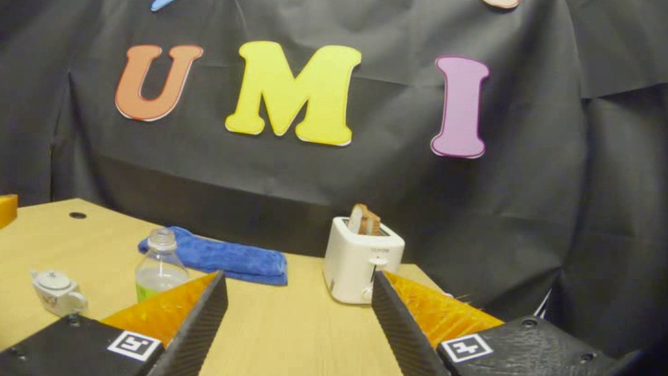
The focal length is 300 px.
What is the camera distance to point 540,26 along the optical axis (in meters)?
0.640

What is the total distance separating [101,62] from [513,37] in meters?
1.636

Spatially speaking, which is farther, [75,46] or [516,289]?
[75,46]

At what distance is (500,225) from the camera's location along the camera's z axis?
71.8 cm

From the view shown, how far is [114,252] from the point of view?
57.6 cm

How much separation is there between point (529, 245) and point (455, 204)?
0.282 m

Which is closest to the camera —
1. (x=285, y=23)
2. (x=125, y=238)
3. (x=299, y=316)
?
(x=299, y=316)

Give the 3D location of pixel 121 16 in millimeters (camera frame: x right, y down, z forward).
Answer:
(-998, -879, 877)

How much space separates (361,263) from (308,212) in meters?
0.297

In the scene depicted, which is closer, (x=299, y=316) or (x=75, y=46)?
(x=299, y=316)

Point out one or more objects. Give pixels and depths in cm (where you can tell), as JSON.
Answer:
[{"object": "bottle", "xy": [162, 265], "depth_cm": 27.9}, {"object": "pot", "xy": [58, 292]}]

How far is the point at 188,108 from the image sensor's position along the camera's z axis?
33.23 inches

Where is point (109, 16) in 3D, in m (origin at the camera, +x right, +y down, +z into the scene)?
(-1.110, -0.925, 0.882)

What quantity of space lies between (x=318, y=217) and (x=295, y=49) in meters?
0.571

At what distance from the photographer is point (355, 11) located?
783 millimetres

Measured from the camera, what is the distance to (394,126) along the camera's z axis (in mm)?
765

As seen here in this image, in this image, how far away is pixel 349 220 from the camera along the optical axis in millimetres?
731

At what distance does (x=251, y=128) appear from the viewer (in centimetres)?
81.9
